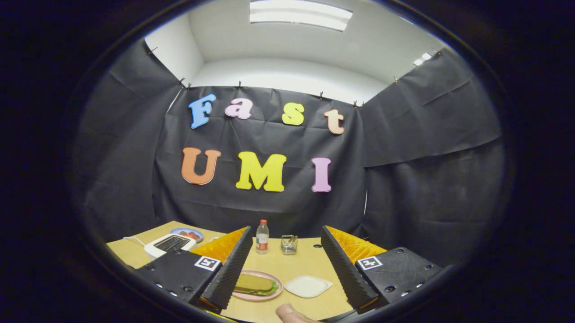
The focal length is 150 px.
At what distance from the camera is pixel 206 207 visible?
0.87 m

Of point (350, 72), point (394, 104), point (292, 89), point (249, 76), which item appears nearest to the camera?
point (394, 104)

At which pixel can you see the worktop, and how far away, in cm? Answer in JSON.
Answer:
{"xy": [292, 264], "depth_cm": 51.4}

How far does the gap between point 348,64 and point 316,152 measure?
8.804 feet

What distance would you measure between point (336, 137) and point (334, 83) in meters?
1.49

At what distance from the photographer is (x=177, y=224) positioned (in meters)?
0.69

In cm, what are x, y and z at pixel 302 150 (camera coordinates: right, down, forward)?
(9.1, -12.2, 114.0)

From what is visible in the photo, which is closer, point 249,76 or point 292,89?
point 292,89

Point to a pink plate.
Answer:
[275, 294]

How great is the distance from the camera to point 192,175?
0.89 metres

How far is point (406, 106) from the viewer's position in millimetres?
769

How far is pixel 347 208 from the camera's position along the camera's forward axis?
1.07m

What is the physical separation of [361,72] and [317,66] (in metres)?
1.12

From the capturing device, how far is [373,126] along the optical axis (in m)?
1.16

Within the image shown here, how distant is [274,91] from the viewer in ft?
3.98

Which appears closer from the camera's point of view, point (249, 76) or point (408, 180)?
point (408, 180)

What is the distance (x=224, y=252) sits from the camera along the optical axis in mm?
83

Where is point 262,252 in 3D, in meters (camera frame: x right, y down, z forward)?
(-0.143, 0.499, 0.577)

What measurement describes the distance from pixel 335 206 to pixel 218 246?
1125 millimetres
